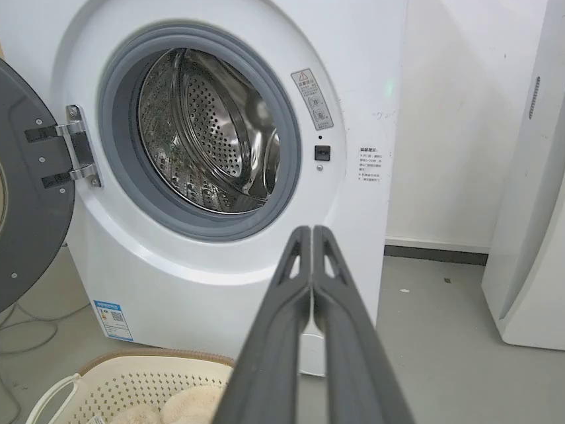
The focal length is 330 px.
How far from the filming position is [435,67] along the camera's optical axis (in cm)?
78.6

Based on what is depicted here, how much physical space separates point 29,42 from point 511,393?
3.409 ft

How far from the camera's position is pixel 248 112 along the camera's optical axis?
85.6 cm

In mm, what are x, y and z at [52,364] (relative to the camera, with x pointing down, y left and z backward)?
(346, 523, -754)

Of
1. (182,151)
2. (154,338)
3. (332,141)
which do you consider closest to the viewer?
(332,141)

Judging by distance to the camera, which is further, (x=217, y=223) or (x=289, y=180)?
(x=217, y=223)

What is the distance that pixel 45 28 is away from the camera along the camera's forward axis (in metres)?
0.49

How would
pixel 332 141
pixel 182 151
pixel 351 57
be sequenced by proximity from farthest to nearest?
pixel 182 151 > pixel 332 141 > pixel 351 57

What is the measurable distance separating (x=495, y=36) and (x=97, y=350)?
1193mm

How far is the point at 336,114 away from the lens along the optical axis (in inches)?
16.96

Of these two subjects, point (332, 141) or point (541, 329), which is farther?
point (541, 329)

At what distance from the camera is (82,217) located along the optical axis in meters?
0.62

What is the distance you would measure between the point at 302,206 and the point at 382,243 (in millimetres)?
133

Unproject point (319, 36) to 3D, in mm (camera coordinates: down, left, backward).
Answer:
(-208, -44, -385)

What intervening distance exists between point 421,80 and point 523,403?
0.75 meters

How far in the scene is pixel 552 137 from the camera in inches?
20.61

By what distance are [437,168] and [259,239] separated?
0.60m

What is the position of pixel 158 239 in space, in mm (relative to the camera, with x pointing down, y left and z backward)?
(52, 228, -618)

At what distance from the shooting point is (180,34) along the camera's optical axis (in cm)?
44.8

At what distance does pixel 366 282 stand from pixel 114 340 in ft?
2.12

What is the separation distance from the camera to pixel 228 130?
0.89m

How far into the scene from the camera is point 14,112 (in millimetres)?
478

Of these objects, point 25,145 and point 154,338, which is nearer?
point 25,145
